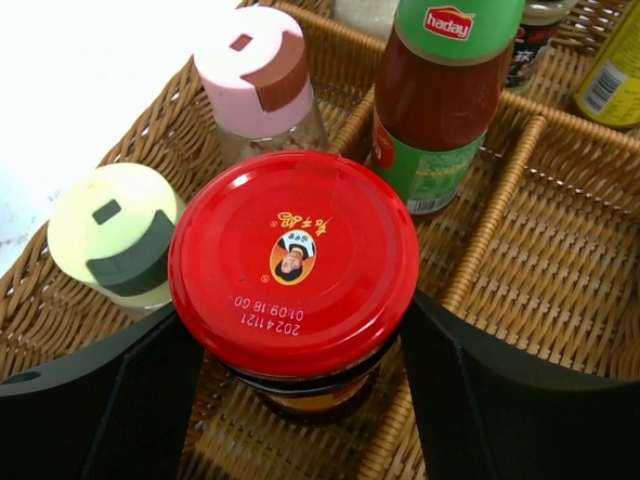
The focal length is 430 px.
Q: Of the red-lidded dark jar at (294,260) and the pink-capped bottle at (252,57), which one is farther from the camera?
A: the pink-capped bottle
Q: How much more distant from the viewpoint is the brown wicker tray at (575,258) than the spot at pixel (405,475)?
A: about 3.7 centimetres
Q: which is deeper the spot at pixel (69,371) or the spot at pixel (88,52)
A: the spot at pixel (88,52)
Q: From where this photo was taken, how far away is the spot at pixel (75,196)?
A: about 15.2 centimetres
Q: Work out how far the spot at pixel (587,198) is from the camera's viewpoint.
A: about 24.9 centimetres
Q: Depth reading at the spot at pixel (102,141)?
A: about 30.5 centimetres
